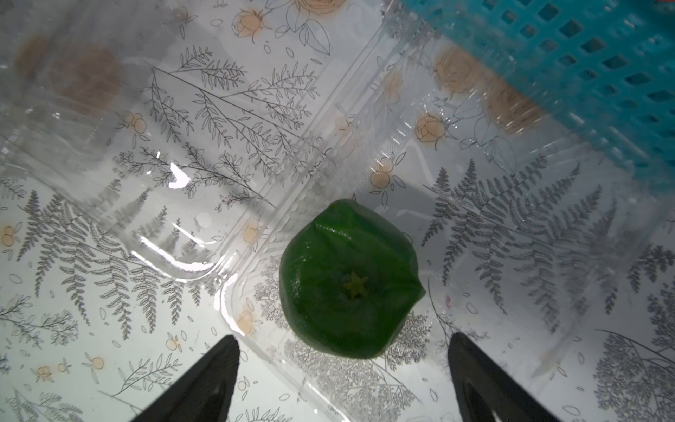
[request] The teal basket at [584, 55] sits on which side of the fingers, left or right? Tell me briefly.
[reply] Right, that's it.
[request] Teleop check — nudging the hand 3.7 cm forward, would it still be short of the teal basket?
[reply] yes
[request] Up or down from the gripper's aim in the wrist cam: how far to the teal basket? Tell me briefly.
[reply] Offset is 10.1 cm up.
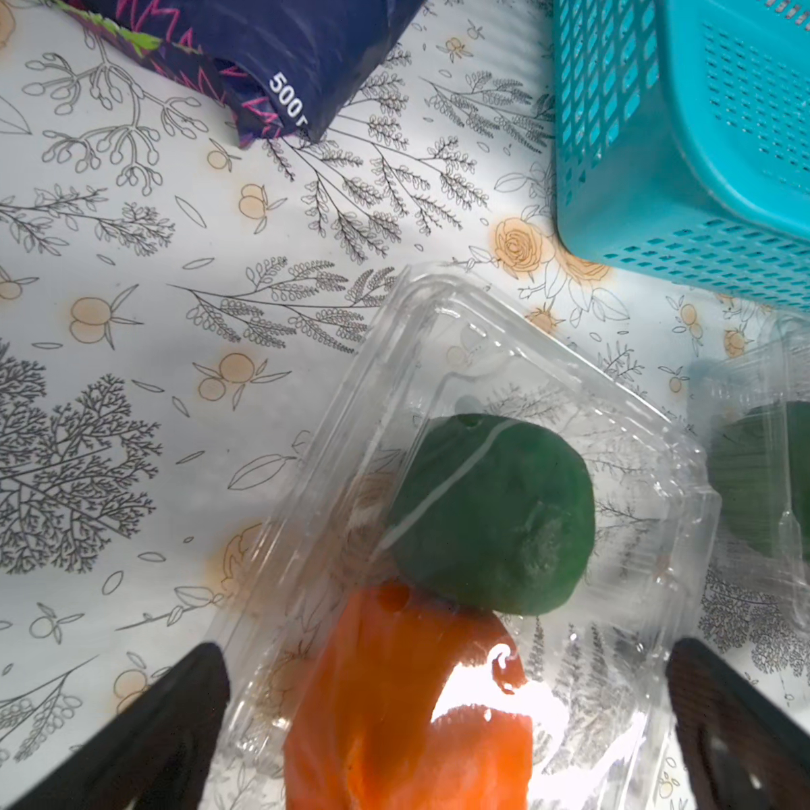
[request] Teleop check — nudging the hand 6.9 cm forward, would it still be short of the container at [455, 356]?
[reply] yes
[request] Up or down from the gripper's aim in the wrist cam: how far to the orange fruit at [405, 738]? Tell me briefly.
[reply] Offset is 3.2 cm down.
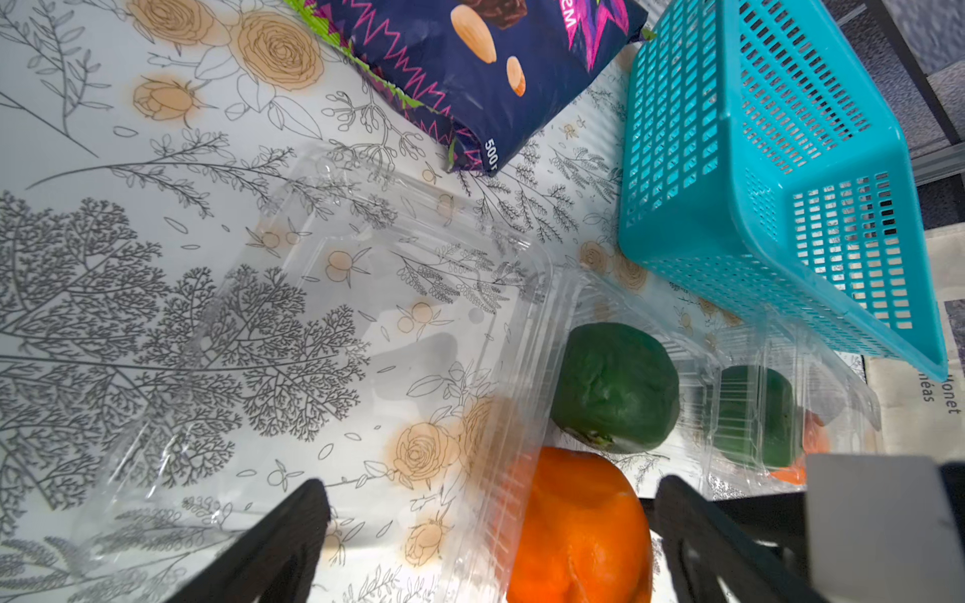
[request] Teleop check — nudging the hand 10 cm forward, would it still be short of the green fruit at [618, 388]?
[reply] no
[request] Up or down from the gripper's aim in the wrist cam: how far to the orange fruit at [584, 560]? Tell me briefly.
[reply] Offset is 6.2 cm down.
